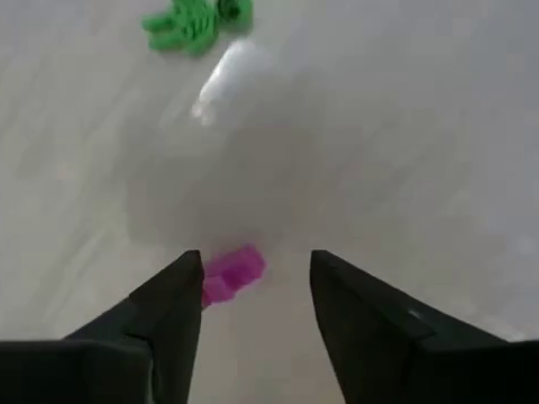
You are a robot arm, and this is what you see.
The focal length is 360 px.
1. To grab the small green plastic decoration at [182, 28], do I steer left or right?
left
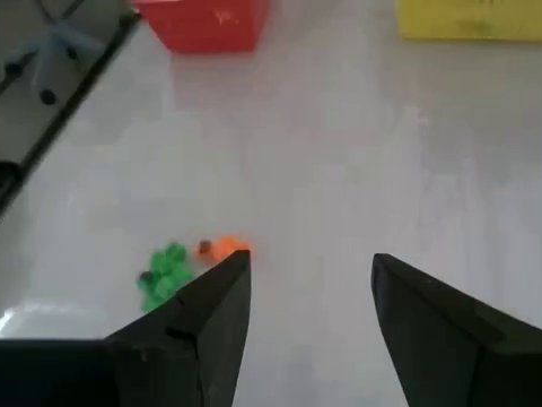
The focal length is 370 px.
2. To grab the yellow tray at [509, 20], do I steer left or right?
right
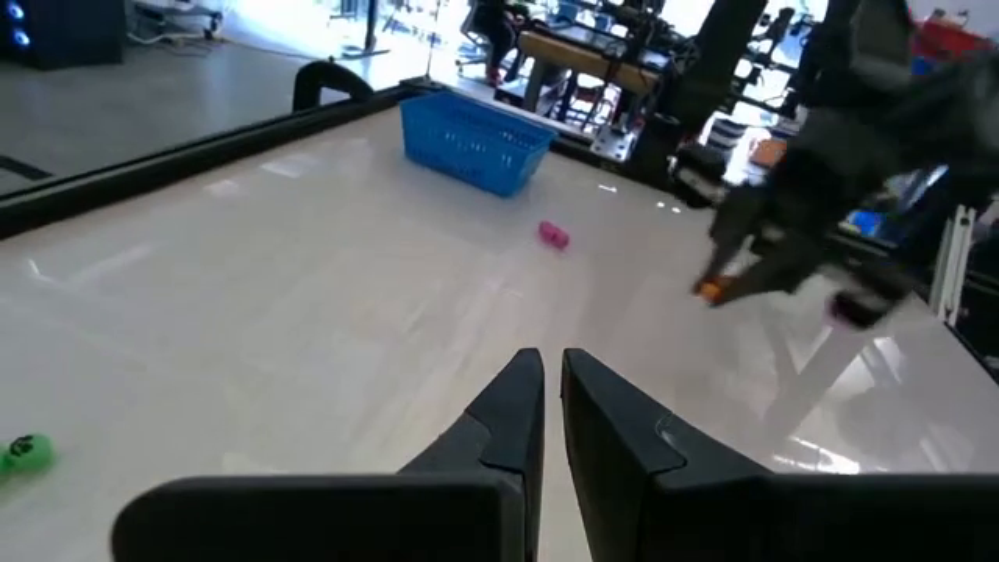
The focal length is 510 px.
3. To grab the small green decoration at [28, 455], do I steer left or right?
left
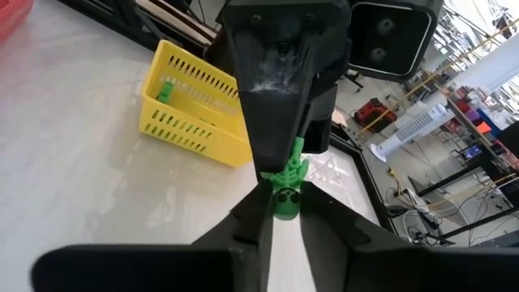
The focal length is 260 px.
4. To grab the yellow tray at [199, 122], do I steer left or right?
left
